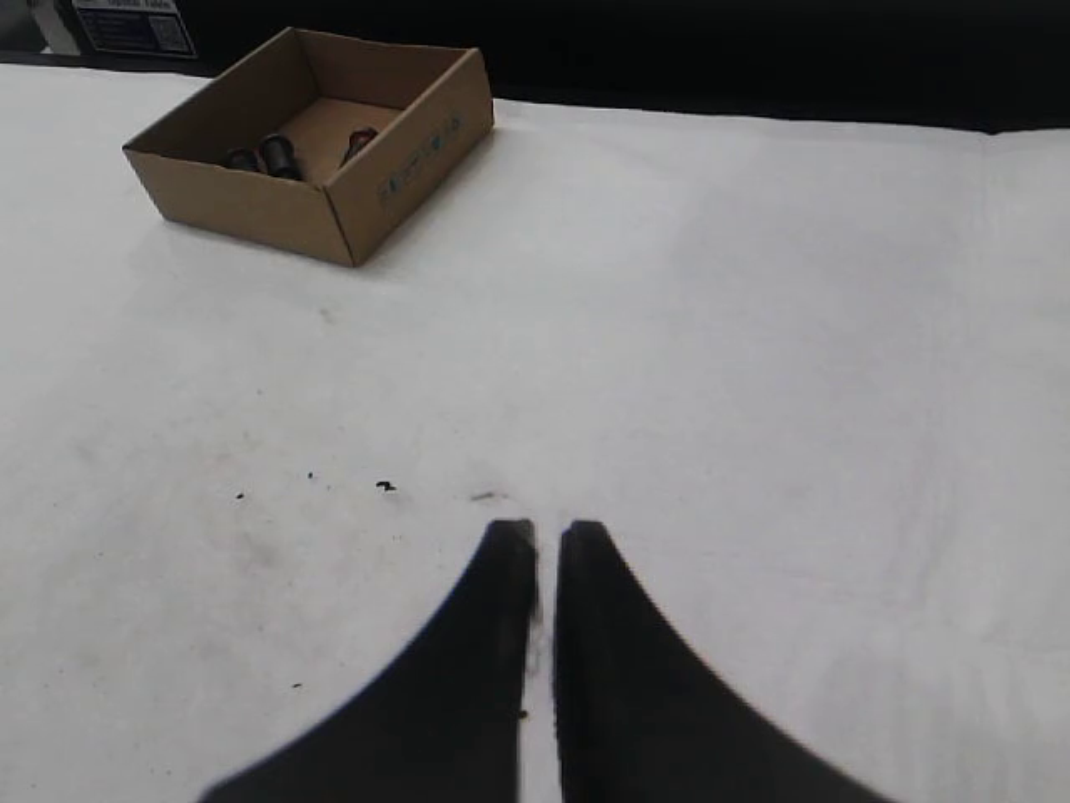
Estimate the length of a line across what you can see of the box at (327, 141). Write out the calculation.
Physical size ≈ 19.8 cm
Opposite edges: (207, 230), (456, 48)
Size in the image = sqrt((456 - 207)^2 + (230 - 48)^2) = 308 px
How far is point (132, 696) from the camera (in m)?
0.30
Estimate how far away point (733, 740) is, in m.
0.07
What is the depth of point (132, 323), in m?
0.45
